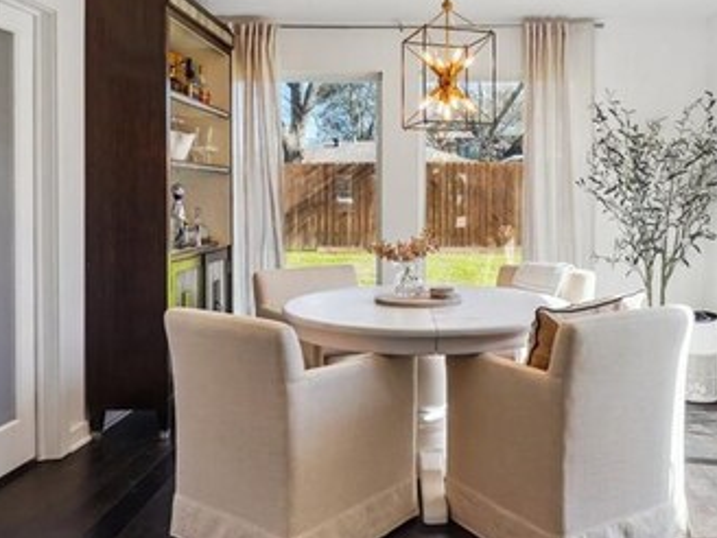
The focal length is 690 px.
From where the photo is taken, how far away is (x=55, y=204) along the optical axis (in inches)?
130

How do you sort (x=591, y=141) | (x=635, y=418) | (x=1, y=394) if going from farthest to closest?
(x=591, y=141) → (x=1, y=394) → (x=635, y=418)

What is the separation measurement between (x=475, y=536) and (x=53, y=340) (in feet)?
6.90

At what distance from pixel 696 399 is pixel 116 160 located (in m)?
3.41

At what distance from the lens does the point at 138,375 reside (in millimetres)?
3574

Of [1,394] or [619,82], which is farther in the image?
[619,82]

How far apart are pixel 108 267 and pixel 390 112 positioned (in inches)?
82.7

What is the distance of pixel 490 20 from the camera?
174 inches

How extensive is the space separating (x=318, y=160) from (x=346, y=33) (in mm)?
896

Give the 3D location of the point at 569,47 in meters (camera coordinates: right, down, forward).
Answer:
(1.42, -1.49, 4.35)

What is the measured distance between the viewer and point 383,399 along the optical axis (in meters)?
2.38

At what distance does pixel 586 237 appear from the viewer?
176 inches

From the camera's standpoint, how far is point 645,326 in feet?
6.71

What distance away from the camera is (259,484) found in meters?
2.23

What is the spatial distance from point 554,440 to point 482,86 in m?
3.17

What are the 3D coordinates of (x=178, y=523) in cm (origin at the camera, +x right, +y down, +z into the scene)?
(-60, 85, 253)

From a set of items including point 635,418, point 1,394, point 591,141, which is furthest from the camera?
point 591,141

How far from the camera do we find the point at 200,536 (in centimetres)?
245

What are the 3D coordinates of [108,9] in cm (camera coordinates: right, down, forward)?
(-120, -127, 340)

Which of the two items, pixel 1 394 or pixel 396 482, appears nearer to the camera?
pixel 396 482

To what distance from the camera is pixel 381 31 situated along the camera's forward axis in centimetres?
460

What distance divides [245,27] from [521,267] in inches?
97.5
